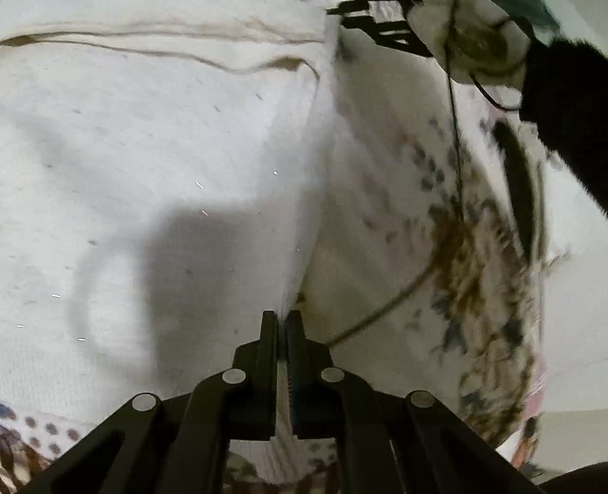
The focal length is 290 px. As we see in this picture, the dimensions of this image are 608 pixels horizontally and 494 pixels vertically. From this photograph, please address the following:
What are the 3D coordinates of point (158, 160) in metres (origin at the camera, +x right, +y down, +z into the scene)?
(-0.101, -0.061, 0.180)

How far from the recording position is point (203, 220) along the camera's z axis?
0.194 meters

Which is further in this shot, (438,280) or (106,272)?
(438,280)

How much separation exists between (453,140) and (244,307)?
379 millimetres

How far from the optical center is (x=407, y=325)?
269 mm

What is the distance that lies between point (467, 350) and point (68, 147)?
0.455m

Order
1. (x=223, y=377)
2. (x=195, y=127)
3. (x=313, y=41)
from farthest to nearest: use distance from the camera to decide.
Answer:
(x=313, y=41)
(x=195, y=127)
(x=223, y=377)

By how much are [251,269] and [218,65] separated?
7.23 inches

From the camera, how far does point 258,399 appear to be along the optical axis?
0.071 metres

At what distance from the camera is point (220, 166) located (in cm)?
20.6

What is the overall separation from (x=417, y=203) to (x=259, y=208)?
18.6 cm

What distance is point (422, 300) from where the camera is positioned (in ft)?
0.931

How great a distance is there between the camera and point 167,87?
190 millimetres

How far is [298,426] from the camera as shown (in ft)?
0.213

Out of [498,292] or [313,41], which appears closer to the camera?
[313,41]

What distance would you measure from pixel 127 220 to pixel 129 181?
0.089ft

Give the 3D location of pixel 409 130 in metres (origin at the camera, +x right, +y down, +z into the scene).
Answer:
(0.133, -0.143, 0.326)

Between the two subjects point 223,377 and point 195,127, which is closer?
point 223,377

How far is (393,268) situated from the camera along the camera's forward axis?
272mm

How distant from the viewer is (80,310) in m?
0.144

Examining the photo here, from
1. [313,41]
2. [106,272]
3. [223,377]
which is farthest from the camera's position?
[313,41]

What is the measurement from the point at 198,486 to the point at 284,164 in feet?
0.729

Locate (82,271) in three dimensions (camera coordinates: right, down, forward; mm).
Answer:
(-141, 17, 147)
